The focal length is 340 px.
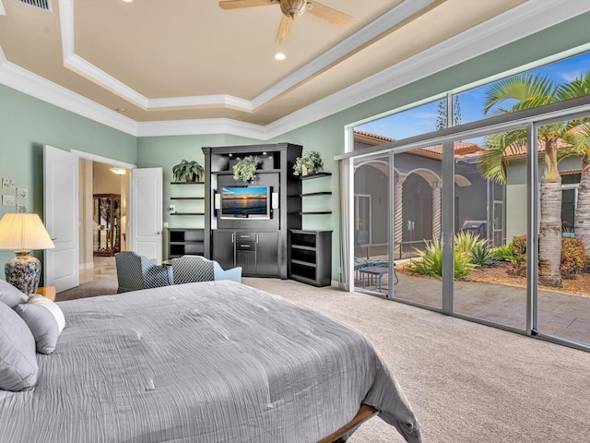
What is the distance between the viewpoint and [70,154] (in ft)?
16.8

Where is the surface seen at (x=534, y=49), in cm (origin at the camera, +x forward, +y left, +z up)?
(320, -228, 164)

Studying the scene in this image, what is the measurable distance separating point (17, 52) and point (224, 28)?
8.08ft

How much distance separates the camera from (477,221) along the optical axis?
389cm

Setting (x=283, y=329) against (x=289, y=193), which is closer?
(x=283, y=329)

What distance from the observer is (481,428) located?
189 cm

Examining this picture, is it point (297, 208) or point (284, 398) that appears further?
point (297, 208)

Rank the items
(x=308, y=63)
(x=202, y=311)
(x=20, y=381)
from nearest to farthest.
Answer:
(x=20, y=381), (x=202, y=311), (x=308, y=63)

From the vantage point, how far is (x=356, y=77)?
4734mm

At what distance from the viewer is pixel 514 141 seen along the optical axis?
11.6 feet

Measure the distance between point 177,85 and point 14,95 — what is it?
6.86ft

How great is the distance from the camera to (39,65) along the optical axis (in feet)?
14.0

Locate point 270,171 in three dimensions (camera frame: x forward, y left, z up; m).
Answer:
(6.28, 0.46, 0.94)

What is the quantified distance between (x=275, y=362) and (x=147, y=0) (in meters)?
3.56

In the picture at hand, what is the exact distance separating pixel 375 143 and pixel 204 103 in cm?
305

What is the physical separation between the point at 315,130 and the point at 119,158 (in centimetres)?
376

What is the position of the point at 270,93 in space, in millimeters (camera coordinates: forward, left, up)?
(5531, 401, 2098)

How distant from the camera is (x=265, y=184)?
639 centimetres

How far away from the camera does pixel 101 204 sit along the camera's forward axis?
10055mm

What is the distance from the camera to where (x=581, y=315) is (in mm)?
3131

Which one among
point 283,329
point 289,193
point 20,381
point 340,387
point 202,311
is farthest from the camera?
point 289,193

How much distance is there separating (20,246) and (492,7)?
5.10 meters

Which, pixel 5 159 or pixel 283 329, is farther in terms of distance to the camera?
pixel 5 159
